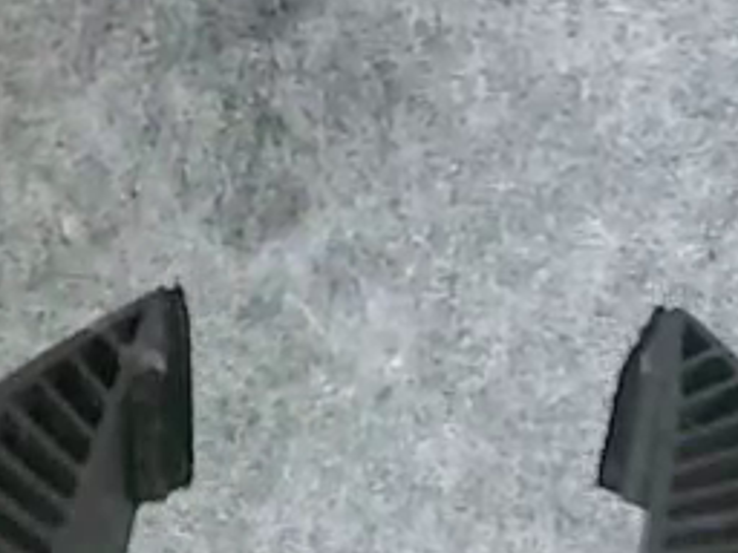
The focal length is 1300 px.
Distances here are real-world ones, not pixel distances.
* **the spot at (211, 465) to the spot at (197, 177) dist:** 4cm.
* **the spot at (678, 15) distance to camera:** 20cm.
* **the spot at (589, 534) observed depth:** 20cm.
